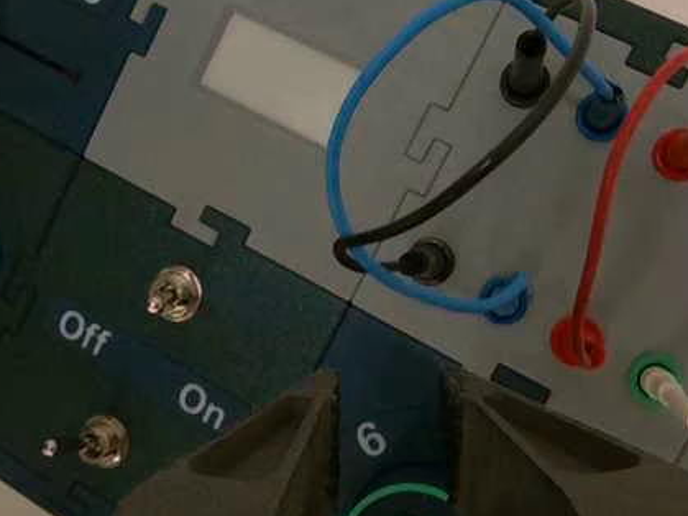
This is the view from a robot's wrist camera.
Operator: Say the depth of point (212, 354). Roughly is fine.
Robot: 219 mm.
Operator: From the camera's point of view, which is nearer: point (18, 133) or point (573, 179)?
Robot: Point (573, 179).
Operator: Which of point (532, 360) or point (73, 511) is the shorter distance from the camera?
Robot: Point (532, 360).
